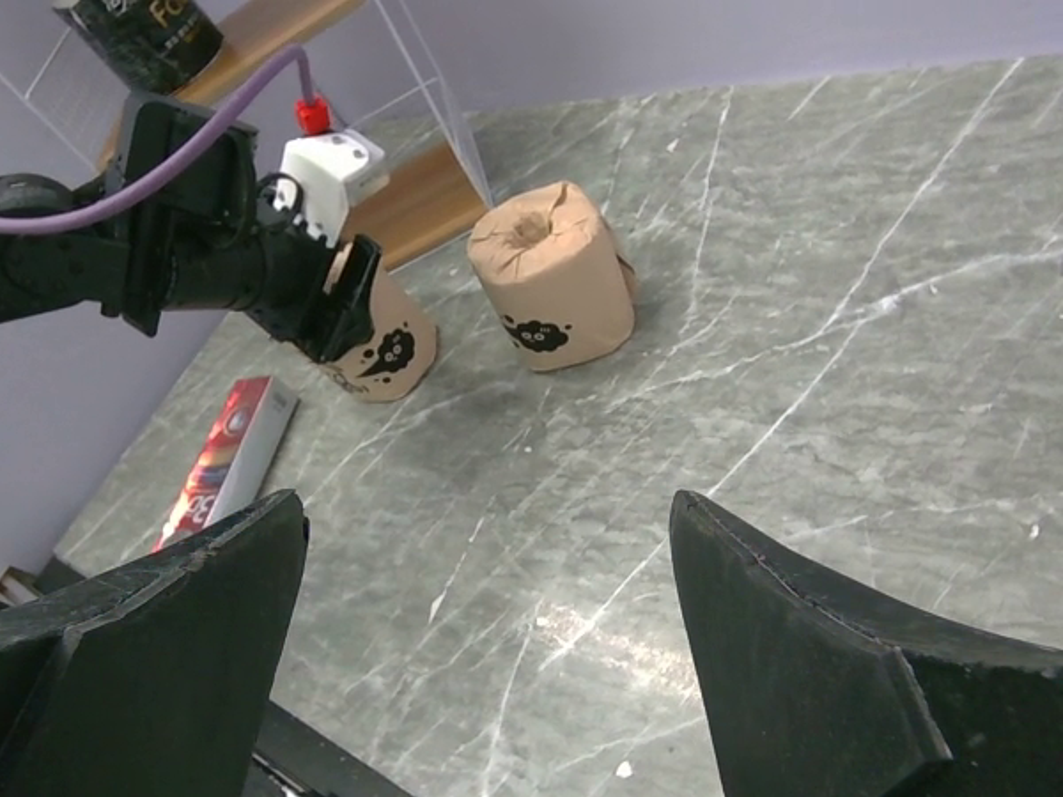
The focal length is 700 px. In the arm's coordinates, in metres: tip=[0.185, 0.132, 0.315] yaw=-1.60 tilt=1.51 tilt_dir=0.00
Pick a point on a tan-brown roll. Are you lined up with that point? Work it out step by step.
Tan-brown roll: at (557, 278)
Where the gripper would land if lowered straight down: (746, 760)
Gap right in the picture ≈ -0.061 m
Gap up in the picture ≈ 0.308 m
Picture right, in the arm's axes = (cos(yaw), sin(yaw)) = (cos(-1.60), sin(-1.60)) = (-0.029, -1.000)
Picture up, in the arm's axes = (-sin(yaw), cos(yaw)) = (1.000, -0.029)
Move = gap right × picture right + gap up × picture up = -0.061 × (-0.029, -1.000) + 0.308 × (1.000, -0.029) = (0.310, 0.052) m
New position = tip + move = (0.185, 0.132) + (0.310, 0.052) = (0.495, 0.184) m
Length of the move = √(0.310² + 0.052²) = 0.314 m
Lined up (within 0.02 m)? 0.314 ≥ 0.02, so no
